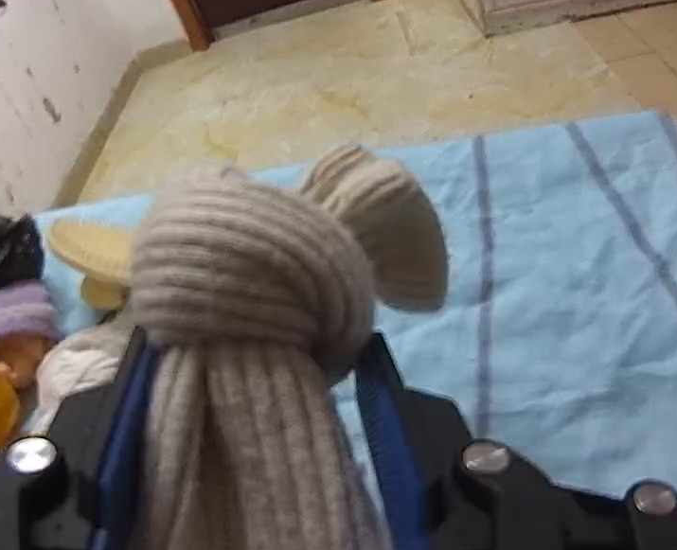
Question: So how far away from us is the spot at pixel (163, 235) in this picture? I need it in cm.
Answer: 10.6 centimetres.

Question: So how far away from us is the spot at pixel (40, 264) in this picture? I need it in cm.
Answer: 26.3 centimetres.

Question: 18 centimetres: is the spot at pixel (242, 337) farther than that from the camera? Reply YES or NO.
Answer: NO.

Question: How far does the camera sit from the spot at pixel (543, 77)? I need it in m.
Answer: 1.605 metres.

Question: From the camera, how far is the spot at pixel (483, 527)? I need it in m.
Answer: 0.075 metres.

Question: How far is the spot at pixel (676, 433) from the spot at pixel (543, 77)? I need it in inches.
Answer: 65.5 inches.

